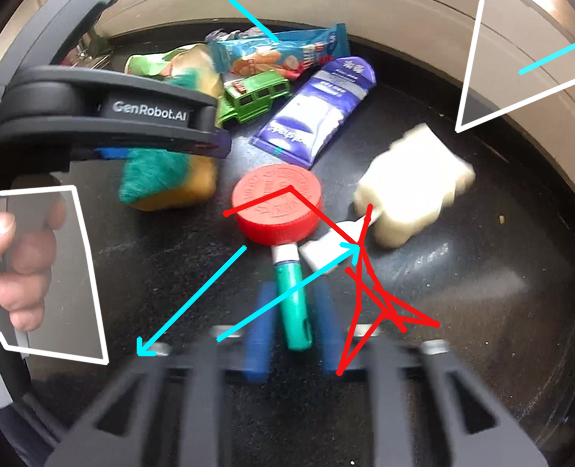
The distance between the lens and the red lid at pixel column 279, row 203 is 0.125 m.
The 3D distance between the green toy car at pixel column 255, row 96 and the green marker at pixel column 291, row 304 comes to 0.160 m.
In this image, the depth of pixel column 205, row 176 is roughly 0.143 m.
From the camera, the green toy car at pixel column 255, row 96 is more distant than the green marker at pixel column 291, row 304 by 0.055 m.
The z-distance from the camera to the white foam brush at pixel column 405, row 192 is 0.117 m.
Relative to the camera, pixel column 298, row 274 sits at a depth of 0.122 m.
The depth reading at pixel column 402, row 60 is 0.165 m.
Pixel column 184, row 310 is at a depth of 0.130 m.
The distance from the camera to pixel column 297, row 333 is 0.110 m.
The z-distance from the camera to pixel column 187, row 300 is 0.132 m.
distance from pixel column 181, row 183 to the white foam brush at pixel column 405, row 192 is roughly 0.130 m
